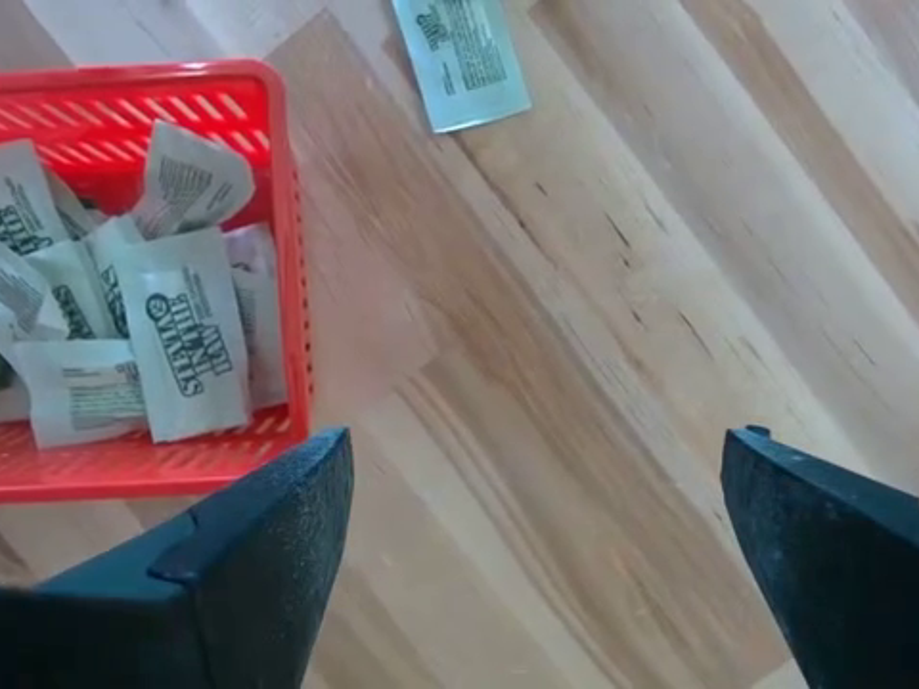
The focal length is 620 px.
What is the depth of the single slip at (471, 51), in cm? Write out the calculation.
True span: about 3.6 cm
Edges: (413, 69), (512, 40)
Span in the image = sqrt((512 - 413)^2 + (69 - 40)^2) = 103 px
Depth = focal length * true span / span in the image = 620 * 3.6 / 103 = 21.7 cm
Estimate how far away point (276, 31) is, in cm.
21.4
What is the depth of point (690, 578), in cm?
22.6
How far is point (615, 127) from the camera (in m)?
0.21
